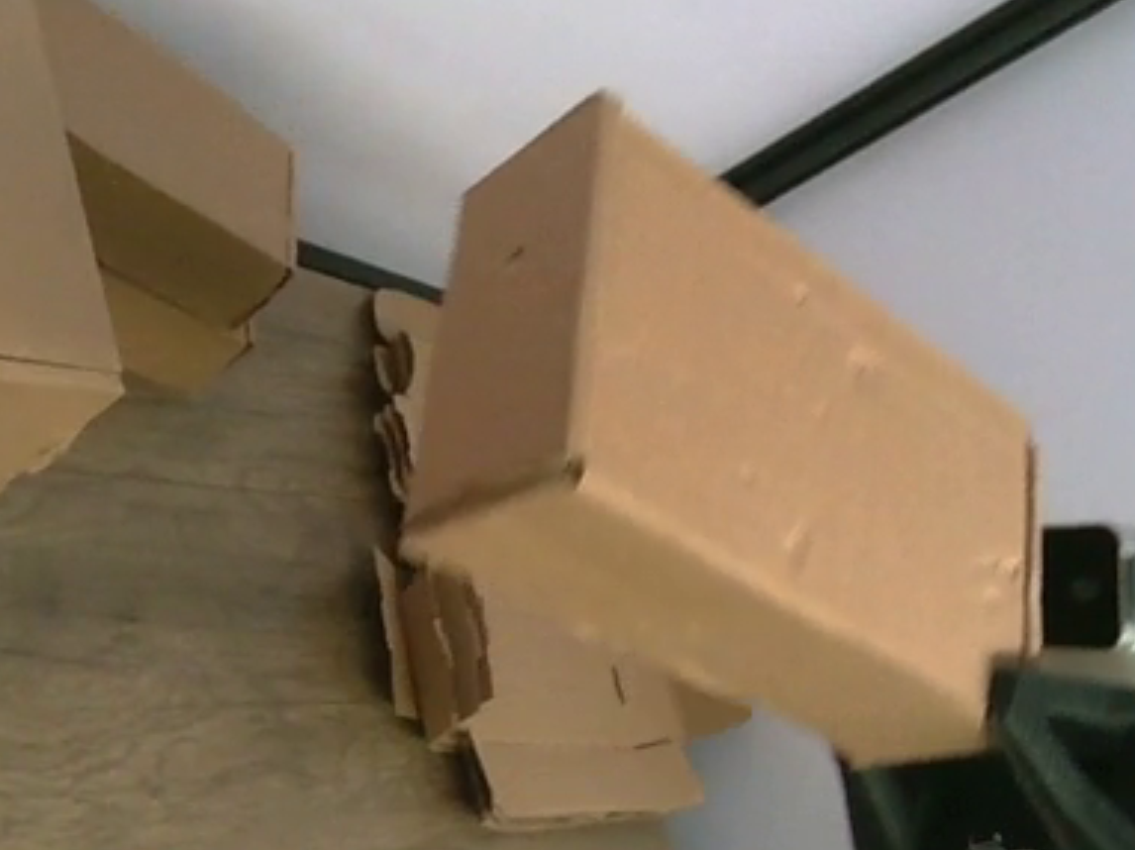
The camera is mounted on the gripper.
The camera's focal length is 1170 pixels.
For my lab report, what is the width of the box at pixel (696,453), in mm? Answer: 108 mm.
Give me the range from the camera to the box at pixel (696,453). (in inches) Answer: 9.5 in.
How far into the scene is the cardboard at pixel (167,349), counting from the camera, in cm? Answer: 60.4 cm.
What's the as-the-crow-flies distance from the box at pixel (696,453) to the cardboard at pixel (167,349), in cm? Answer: 41.2 cm.
